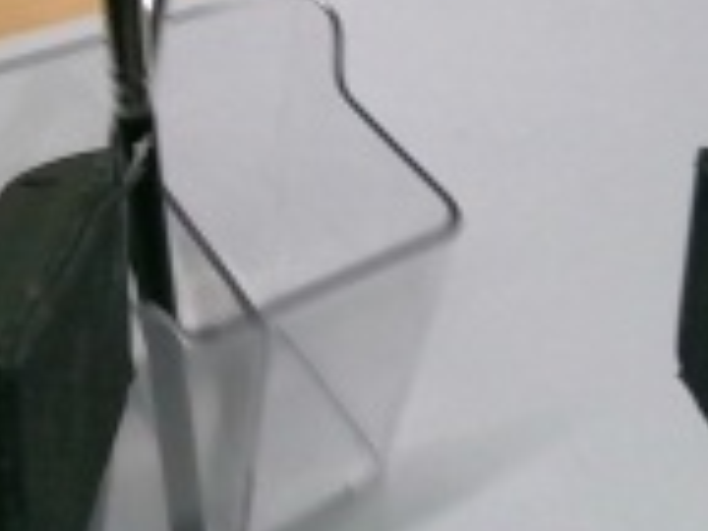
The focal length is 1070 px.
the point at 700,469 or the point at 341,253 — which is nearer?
the point at 341,253

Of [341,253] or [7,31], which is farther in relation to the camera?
[7,31]

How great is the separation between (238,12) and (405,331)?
0.070m

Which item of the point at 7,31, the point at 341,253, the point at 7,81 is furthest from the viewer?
the point at 7,31

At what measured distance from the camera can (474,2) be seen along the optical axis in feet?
1.306

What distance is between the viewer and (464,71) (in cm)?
36.7

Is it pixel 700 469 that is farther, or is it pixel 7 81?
pixel 700 469

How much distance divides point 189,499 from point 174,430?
0.026 m

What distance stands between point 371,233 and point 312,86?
0.106 feet

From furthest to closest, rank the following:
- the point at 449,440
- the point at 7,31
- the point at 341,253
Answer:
1. the point at 7,31
2. the point at 449,440
3. the point at 341,253

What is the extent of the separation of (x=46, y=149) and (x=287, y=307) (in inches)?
2.28

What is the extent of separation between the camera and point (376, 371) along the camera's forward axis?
21.6 centimetres

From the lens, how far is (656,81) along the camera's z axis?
379 mm

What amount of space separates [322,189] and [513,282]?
9.8 cm

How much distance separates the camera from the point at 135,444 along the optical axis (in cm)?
18.2

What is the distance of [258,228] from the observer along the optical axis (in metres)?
0.238

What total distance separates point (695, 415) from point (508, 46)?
15.6 cm

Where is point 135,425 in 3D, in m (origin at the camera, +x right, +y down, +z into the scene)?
(-0.036, 0.026, 0.176)

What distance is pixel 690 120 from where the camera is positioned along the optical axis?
366 mm

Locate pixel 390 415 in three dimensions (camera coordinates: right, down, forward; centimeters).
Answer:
(0.8, 3.2, 23.6)

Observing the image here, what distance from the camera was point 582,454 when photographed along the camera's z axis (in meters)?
0.270

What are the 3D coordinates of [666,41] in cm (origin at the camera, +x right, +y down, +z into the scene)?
(11.5, -8.3, 39.6)

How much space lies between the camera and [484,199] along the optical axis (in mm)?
326
